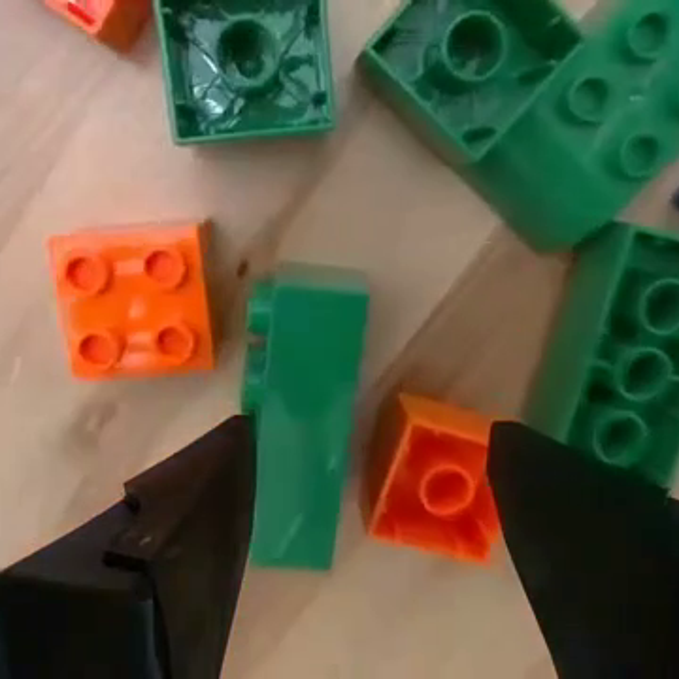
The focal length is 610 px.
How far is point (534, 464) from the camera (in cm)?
8.7
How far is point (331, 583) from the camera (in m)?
0.176
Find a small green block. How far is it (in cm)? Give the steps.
Pixel: (244, 46)
Opposite edges: (165, 72), (329, 60)
Span in pixels = √((329 − 165)² + (72 − 60)²) = 164 px
True span ≈ 3.1 cm
Distance = focal length × true span ÷ span in pixels = 610 × 3.1 ÷ 164 = 11.5 cm
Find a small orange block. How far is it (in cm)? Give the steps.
Pixel: (131, 266)
Opposite edges: (59, 307), (206, 295)
Span in pixels = √((206 − 59)² + (307 − 295)²) = 147 px
True span ≈ 3.1 cm
Distance = focal length × true span ÷ span in pixels = 610 × 3.1 ÷ 147 = 12.9 cm
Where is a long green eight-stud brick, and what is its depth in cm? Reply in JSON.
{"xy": [559, 106], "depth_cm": 12.6}
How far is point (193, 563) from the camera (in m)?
0.074
